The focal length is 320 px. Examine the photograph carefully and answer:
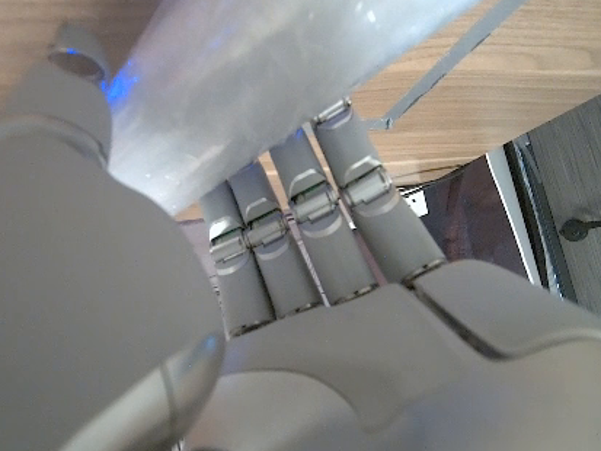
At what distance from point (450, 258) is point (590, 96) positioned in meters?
0.357

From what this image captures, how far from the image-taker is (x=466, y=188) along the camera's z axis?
688 mm

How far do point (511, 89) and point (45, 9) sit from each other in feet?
1.130

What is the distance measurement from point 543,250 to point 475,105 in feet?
5.836

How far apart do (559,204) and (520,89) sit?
1.699m

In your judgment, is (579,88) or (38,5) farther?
(579,88)

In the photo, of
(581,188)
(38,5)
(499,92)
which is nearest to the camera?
(38,5)

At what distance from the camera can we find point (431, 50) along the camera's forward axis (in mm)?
225

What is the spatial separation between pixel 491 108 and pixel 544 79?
0.044 meters

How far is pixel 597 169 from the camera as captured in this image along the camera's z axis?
1.534 metres

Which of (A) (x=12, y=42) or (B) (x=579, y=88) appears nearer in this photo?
(A) (x=12, y=42)

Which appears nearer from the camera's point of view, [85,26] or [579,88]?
[85,26]

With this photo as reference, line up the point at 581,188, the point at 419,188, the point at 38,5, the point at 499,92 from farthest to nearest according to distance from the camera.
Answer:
the point at 581,188, the point at 419,188, the point at 499,92, the point at 38,5

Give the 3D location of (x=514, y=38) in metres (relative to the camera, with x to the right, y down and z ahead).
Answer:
(0.139, -0.114, 0.236)

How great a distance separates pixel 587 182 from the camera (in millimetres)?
1577

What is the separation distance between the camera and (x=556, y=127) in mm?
1652

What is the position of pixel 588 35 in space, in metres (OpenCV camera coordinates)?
(0.196, -0.121, 0.255)

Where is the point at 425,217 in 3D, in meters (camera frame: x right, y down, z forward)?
(0.238, -0.015, 0.674)

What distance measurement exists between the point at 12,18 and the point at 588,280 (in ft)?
6.855

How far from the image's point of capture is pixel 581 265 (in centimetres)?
166.3

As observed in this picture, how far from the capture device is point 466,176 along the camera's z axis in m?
0.687

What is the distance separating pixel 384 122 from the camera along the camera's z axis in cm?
31.7

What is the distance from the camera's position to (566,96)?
1.161 ft
